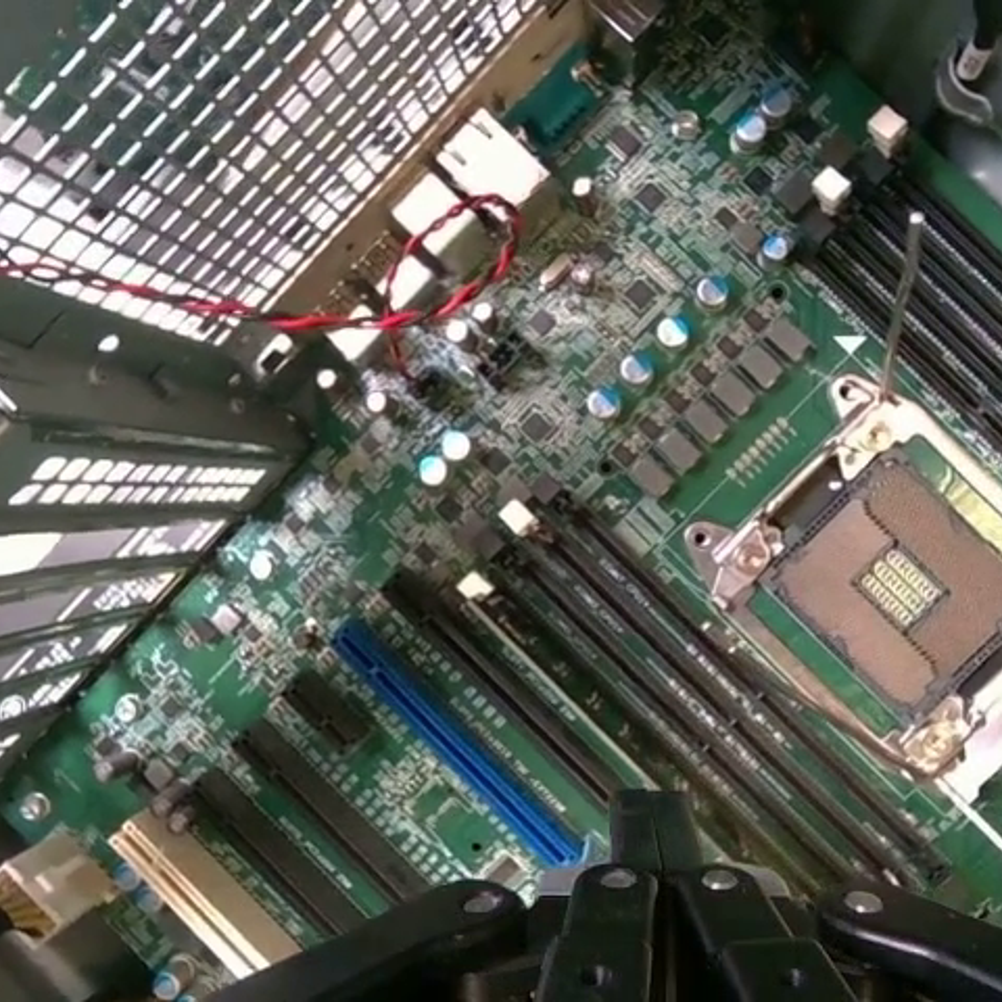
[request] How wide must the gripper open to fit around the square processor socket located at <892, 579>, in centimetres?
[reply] 5.8 cm
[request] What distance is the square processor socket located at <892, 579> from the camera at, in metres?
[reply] 0.223 m
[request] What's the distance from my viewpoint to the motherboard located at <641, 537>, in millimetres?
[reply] 228 mm
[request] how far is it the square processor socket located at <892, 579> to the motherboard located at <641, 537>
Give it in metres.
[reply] 0.069 m
